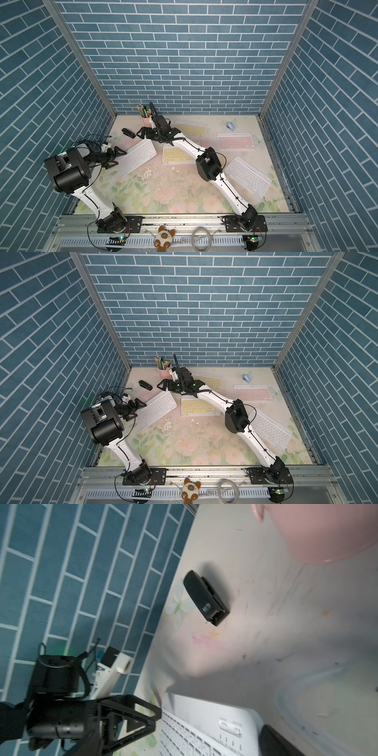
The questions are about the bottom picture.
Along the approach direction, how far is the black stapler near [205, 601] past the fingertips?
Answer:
For the fingertips to be even with the black stapler near [205, 601], the arm must advance 18.4 cm.
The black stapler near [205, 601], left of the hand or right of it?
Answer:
In this image, the black stapler near [205, 601] sits on the gripper's right.
